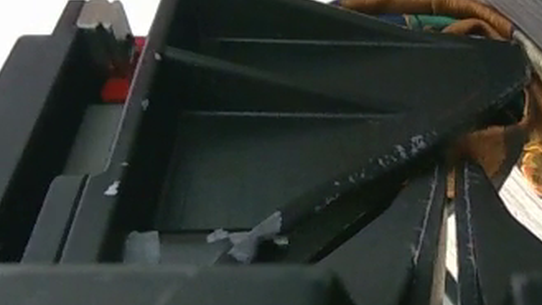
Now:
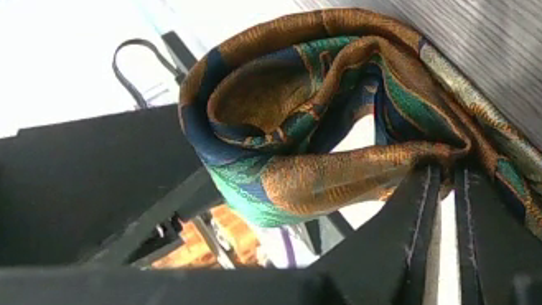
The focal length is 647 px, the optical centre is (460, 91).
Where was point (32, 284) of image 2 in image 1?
on the gripper
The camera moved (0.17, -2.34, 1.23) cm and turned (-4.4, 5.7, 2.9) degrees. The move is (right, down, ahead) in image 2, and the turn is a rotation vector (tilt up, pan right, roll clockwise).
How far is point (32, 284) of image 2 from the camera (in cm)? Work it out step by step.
Match in image 1: it moves with the camera, so can't triangulate
Depth by eye: about 3.4 cm
